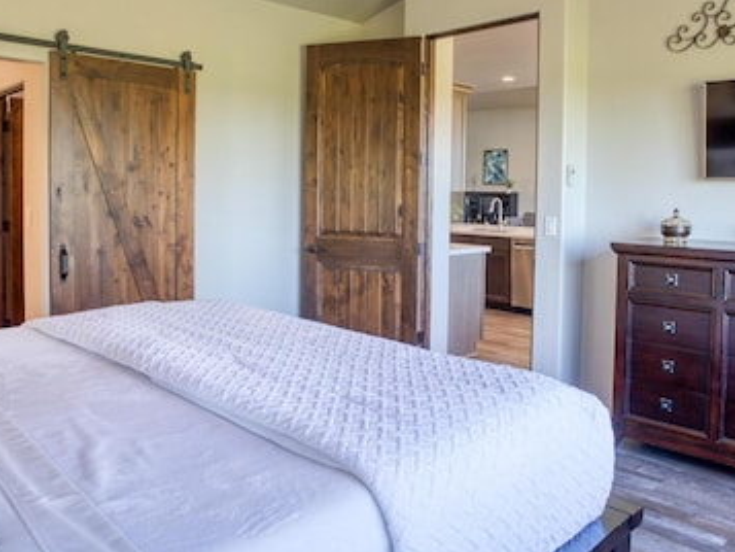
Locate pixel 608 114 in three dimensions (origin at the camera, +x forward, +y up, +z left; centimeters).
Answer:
(370, 95, -141)

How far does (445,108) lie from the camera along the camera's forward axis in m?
4.60

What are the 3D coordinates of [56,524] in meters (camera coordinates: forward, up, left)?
(1.15, -0.40, 0.51)

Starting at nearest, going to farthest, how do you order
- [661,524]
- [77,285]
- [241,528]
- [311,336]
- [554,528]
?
[241,528], [554,528], [311,336], [661,524], [77,285]

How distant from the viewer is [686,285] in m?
3.06

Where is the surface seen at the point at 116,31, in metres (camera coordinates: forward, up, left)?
(3.84, 1.45, 1.48)

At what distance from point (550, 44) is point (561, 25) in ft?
0.37

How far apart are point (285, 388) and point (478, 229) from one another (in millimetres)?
5771

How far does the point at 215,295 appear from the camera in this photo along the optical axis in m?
4.50

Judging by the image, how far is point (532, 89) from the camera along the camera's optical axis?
729cm

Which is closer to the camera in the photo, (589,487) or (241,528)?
(241,528)

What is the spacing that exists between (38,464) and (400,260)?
3.05 m

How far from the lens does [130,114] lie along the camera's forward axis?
3.90m

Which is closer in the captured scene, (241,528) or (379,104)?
(241,528)

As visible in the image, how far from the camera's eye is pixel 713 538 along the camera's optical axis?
8.55 ft

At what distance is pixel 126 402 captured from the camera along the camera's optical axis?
5.73ft

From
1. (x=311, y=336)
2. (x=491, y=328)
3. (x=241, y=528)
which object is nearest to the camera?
(x=241, y=528)

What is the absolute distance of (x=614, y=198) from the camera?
147 inches

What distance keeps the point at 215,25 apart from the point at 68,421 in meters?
3.33

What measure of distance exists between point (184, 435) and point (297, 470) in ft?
1.09

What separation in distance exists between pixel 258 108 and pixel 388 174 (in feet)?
3.57

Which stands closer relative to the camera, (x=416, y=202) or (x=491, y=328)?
(x=416, y=202)

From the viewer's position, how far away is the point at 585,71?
3.73 metres
